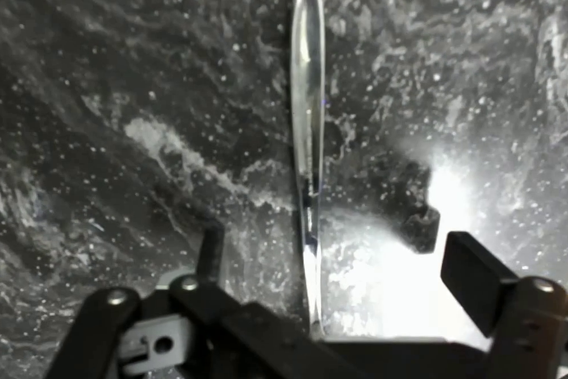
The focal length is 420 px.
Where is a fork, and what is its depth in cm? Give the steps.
Position in the image: (310, 165)
Edge pixels: (294, 166), (322, 166)
Size in the image = 322 - 294 = 28 px
Real size: about 1.0 cm
Depth = focal length * real size / size in the image = 420 * 1.0 / 28 = 15.0 cm
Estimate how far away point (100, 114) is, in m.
0.140
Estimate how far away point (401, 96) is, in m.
0.147
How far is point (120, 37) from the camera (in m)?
0.133
